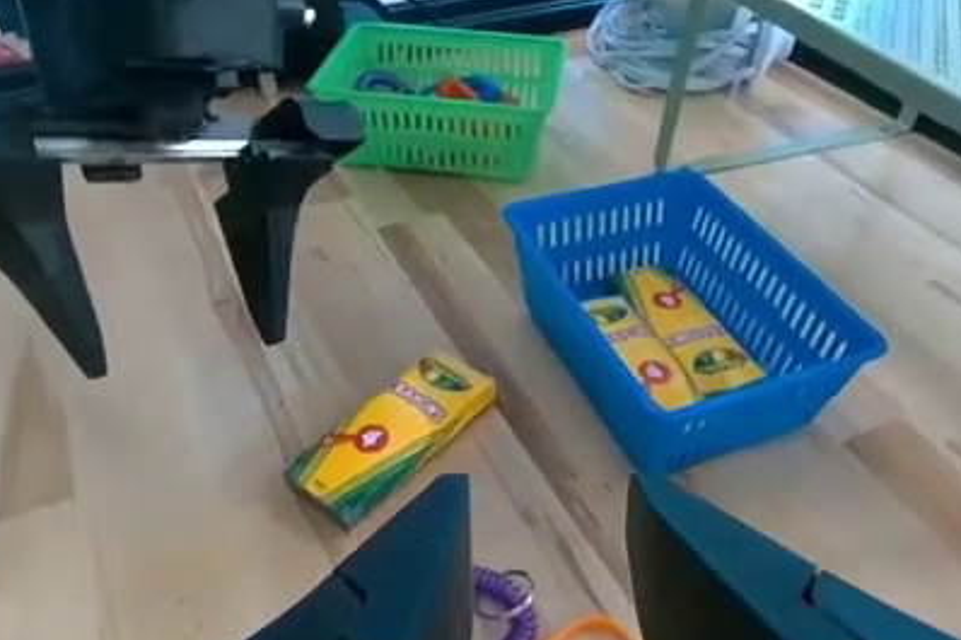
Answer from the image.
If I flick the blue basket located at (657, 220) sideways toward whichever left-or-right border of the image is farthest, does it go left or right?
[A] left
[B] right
A
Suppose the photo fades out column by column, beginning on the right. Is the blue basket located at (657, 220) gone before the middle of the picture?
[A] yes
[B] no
A
